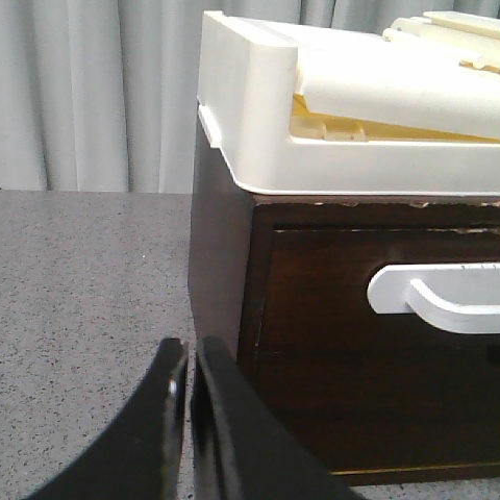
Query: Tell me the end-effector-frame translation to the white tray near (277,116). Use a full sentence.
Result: Move 2 inches to the right, 1 inch up and 6 inches forward.
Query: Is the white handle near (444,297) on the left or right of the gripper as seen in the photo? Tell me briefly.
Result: Confirmed: right.
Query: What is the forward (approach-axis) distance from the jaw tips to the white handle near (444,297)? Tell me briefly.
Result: About 6 inches, forward only.
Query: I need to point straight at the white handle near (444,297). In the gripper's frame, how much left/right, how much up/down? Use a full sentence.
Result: Move the gripper 5 inches to the right and 2 inches down.
